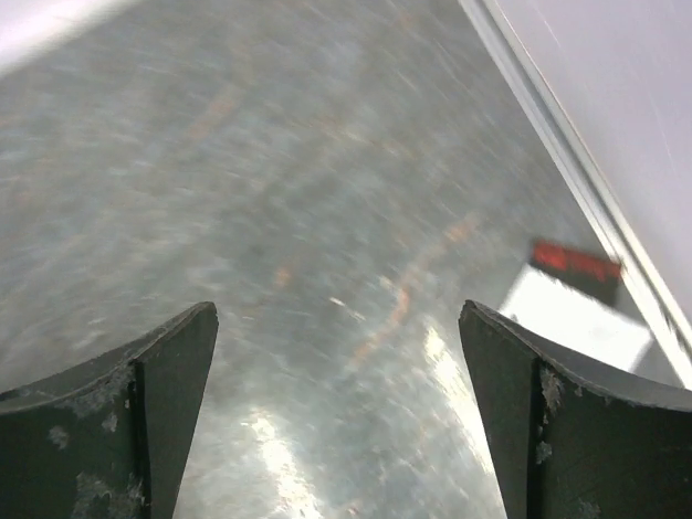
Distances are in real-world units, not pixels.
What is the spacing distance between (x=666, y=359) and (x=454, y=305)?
183mm

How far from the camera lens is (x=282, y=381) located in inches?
15.64

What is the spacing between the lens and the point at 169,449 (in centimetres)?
11.0

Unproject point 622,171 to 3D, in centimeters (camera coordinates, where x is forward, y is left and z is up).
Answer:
(35.2, -22.7, 7.2)

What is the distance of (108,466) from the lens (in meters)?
0.081

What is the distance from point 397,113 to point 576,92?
0.152 meters

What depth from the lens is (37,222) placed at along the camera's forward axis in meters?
0.435

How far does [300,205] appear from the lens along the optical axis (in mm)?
409

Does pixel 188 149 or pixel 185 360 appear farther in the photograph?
pixel 188 149

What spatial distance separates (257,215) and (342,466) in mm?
243

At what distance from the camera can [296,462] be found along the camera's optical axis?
39.0 centimetres

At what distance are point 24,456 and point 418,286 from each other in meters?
0.350

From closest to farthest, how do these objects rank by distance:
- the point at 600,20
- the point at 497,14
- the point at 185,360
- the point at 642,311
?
the point at 185,360 → the point at 600,20 → the point at 642,311 → the point at 497,14

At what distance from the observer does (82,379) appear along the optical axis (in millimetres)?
85

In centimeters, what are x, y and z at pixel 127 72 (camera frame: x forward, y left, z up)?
(43.9, 22.4, 19.3)

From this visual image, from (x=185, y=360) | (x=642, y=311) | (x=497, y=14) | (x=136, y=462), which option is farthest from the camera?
(x=497, y=14)

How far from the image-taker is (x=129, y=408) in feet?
0.294

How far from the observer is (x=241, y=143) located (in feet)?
1.378

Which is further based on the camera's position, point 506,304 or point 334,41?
point 334,41

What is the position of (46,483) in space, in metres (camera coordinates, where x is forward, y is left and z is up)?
(0.065, 0.046, -0.034)

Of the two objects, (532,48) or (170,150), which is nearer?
(532,48)

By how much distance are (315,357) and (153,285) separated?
6.83 inches

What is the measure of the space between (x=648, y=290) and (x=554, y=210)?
0.105 meters
